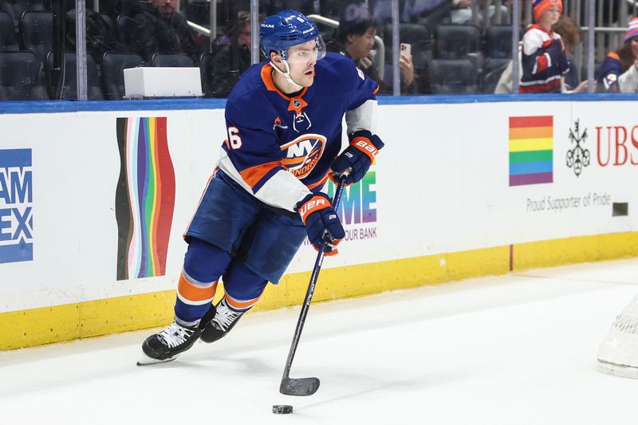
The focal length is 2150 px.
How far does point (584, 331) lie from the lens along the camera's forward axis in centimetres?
848

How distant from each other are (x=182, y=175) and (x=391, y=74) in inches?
82.3

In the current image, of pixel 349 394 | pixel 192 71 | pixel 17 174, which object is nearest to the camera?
pixel 349 394

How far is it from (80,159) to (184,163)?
80 centimetres

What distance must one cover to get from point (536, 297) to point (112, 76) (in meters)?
2.60

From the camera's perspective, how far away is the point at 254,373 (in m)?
7.17

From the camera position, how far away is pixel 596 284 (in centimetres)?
1089

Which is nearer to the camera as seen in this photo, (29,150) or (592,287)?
(29,150)

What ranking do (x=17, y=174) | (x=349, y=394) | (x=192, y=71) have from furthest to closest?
(x=192, y=71) → (x=17, y=174) → (x=349, y=394)

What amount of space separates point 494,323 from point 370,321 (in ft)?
1.81

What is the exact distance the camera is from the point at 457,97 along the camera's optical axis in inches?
436

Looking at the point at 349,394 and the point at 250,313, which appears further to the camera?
the point at 250,313

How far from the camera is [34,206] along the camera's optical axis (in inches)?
308

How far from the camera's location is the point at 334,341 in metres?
8.23

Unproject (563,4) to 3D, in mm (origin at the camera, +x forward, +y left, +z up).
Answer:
(12234, -1394, 1187)

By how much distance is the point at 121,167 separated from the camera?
27.4 feet

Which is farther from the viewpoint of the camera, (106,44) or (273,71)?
(106,44)

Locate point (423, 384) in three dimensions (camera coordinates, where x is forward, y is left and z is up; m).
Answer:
(6.79, -0.33, -0.54)

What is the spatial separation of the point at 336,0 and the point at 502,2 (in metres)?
1.68

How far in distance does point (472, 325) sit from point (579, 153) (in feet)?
12.2

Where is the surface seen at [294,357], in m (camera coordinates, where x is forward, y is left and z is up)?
(7.69, 0.09, -0.52)

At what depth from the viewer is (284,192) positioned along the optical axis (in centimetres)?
641

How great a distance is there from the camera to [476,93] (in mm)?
11383
